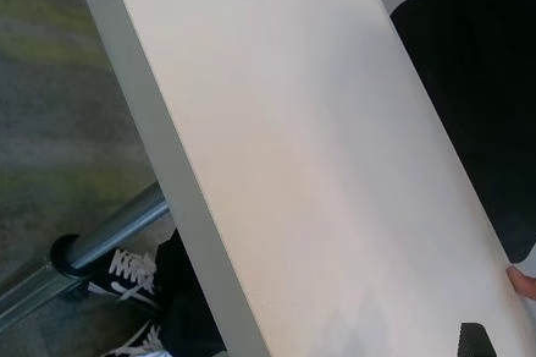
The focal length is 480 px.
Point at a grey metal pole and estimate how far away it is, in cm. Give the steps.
Position in the image: (40, 280)
Edge pixels: (39, 258), (61, 292)
Apparent size = √((61 − 39)² + (292 − 258)²) = 40 px
Actual size ≈ 4.2 cm
Distance = focal length × actual size / apparent size = 480 × 4.2 / 40 = 50.4 cm
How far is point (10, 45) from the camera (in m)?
1.040
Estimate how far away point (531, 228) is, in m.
0.587
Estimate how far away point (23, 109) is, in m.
1.006
